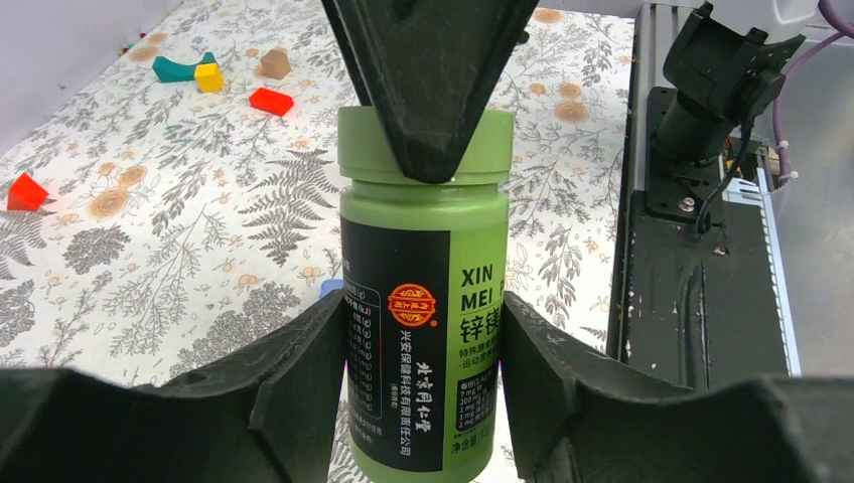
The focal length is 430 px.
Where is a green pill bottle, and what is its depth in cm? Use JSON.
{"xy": [422, 230], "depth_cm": 10.6}
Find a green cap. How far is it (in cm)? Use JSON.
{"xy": [366, 158], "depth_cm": 10.9}
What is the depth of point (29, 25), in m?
0.54
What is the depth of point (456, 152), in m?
0.10
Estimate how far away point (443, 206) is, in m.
0.11
